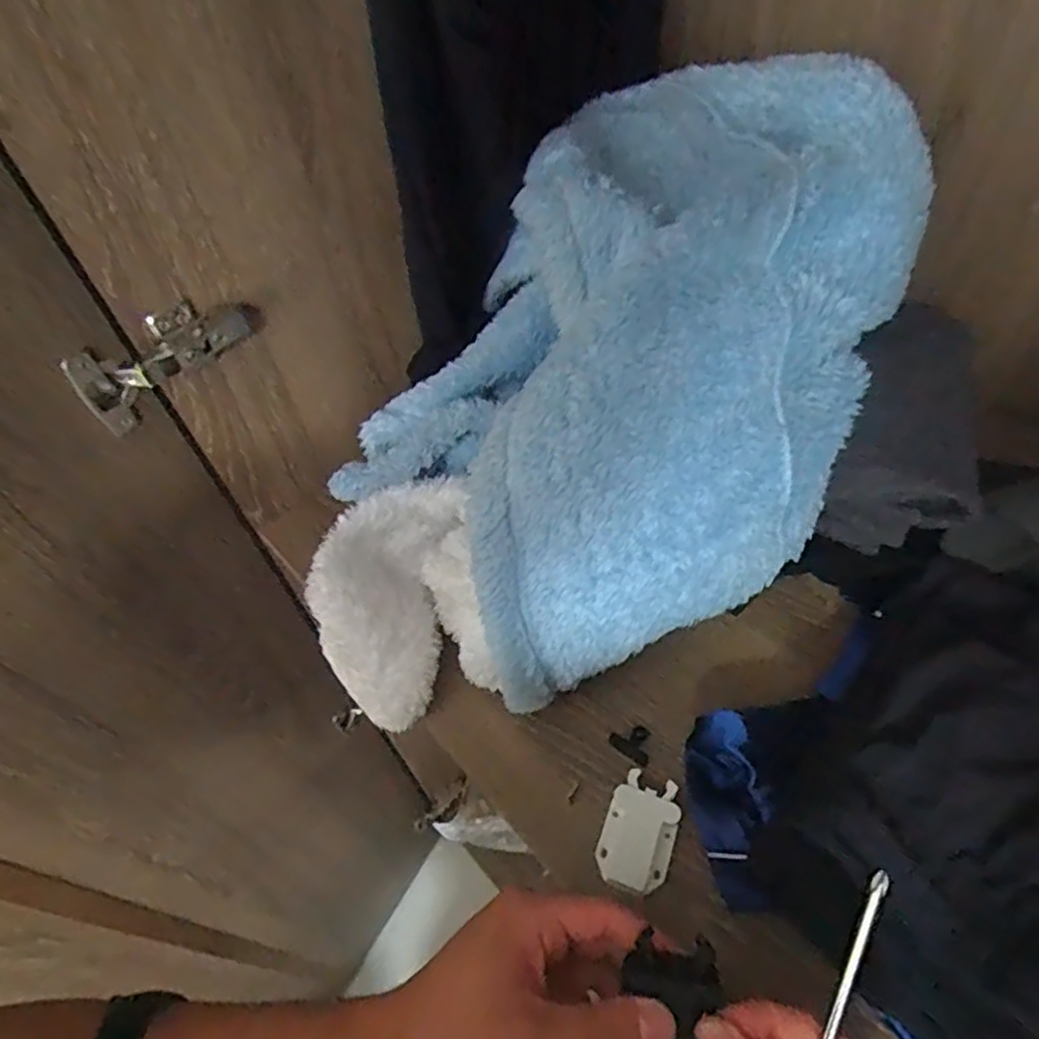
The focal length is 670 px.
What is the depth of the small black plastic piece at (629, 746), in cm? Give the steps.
Edges: (640, 725), (640, 767)
True size ≈ 2.9 cm
Size in pixels = 767 - 725 = 42 px
Distance = focal length × true size / size in pixels = 670 × 2.9 / 42 = 46.3 cm
